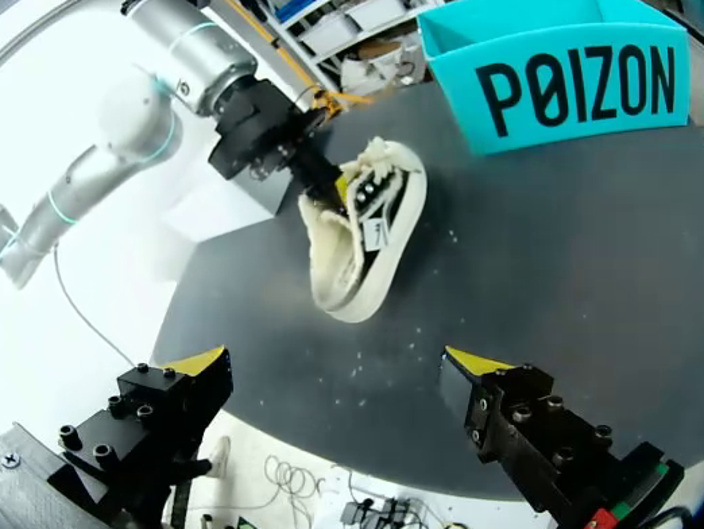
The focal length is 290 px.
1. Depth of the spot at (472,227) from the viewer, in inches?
11.9 inches.
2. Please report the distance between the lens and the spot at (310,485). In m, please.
0.927 metres.
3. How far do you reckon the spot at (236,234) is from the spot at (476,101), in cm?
56.2 centimetres.
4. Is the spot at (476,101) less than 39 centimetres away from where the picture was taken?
Yes.
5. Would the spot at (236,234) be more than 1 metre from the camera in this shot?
No.
